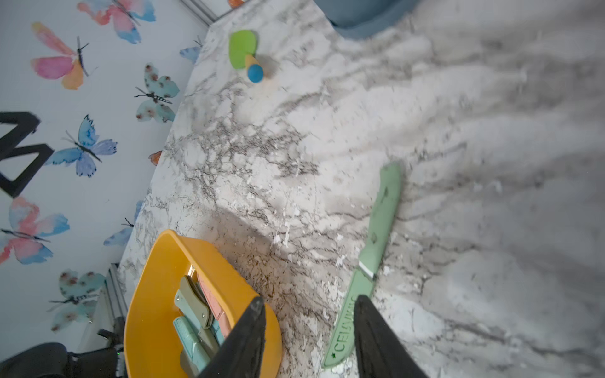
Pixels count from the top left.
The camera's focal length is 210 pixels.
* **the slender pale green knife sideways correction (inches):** right by 1.2
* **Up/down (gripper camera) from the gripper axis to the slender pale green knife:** down
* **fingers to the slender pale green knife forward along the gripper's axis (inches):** 1.7
